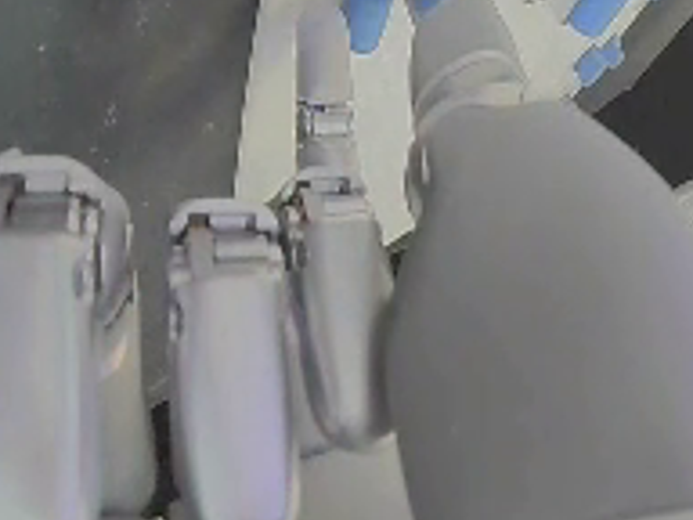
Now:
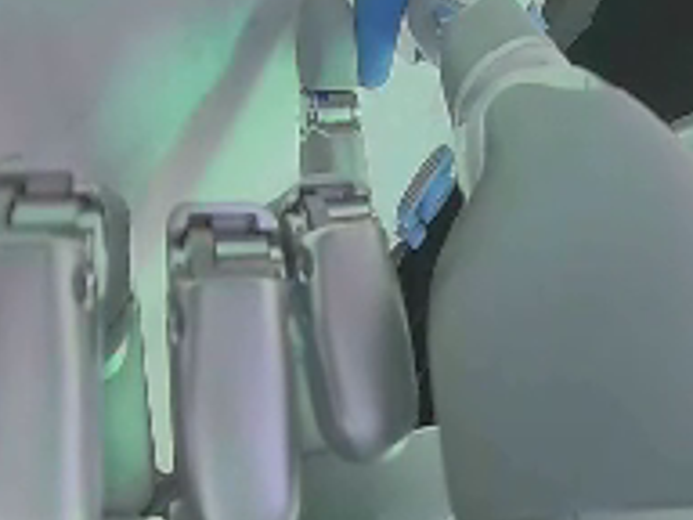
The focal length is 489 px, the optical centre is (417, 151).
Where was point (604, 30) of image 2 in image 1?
[643, 97]
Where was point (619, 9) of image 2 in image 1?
[661, 81]
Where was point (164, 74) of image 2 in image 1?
out of view
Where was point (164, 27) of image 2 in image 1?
out of view
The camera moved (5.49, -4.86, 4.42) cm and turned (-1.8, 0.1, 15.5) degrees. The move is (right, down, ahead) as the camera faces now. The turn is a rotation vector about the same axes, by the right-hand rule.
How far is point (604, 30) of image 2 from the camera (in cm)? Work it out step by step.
Same point in image 1: (643, 97)
Lens distortion: too large to triangulate
Depth by eye ~ 81.3 cm
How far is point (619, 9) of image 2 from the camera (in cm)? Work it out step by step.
Same point in image 1: (661, 81)
Lens distortion: too large to triangulate
Depth by eye ~ 78.1 cm
